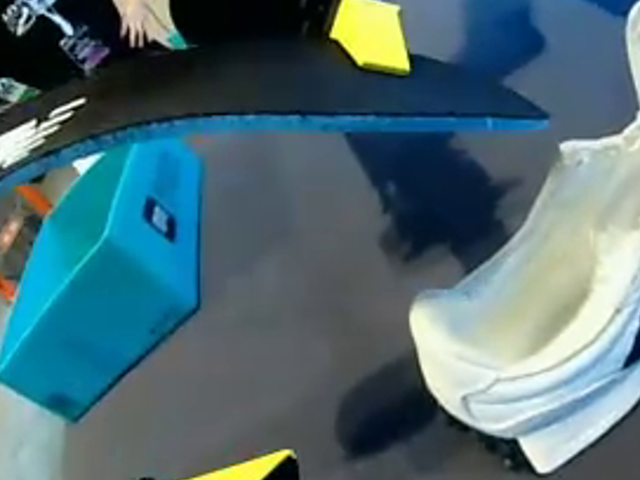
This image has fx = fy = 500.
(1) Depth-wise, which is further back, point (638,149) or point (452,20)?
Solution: point (452,20)
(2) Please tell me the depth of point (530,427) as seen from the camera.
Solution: 21.4cm
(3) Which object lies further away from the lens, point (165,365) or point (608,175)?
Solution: point (165,365)
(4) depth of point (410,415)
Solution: 31.3cm
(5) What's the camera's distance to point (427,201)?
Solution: 43.2cm
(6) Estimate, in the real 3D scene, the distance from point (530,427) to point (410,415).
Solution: 11.0cm
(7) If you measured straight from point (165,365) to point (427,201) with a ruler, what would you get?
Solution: 34.0cm
